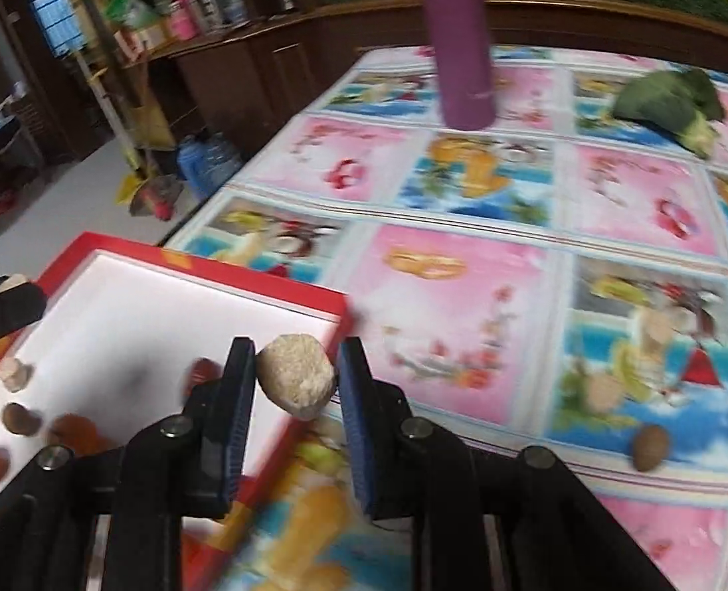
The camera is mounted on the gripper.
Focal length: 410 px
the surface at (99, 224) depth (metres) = 1.95
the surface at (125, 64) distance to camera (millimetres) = 1491
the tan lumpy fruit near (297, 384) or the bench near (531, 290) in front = tan lumpy fruit
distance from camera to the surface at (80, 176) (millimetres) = 2554
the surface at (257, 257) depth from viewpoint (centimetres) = 30
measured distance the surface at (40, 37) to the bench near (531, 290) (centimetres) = 388
